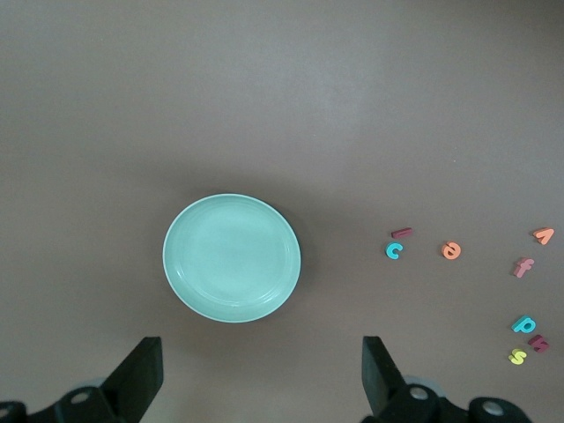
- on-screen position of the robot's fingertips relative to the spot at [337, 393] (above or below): Above
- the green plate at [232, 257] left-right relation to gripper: Left
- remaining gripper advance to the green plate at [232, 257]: 0.343 m
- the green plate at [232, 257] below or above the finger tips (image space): Above
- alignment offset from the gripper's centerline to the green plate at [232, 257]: 0.068 m left, then 0.031 m down
